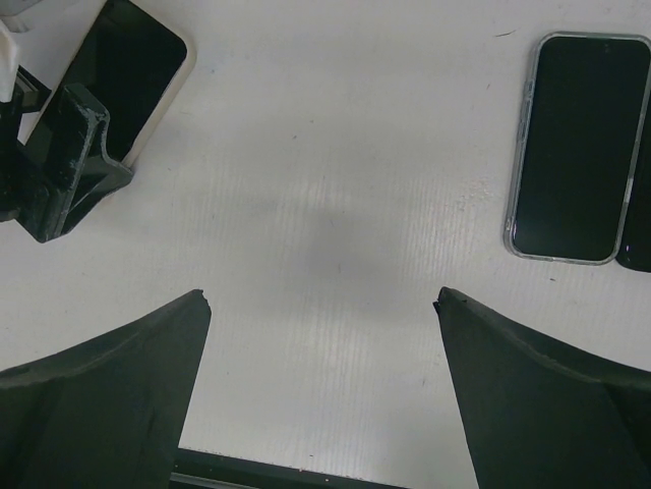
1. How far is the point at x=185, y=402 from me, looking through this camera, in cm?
Approximately 12.6cm.
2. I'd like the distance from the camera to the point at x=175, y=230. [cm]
I'd say 30.3cm.
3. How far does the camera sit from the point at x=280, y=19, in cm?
It's roughly 28.0cm from the lens.
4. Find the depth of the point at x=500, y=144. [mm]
Close to 276mm.
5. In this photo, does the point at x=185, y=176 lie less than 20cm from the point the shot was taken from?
No.
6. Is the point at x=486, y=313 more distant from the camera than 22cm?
No.
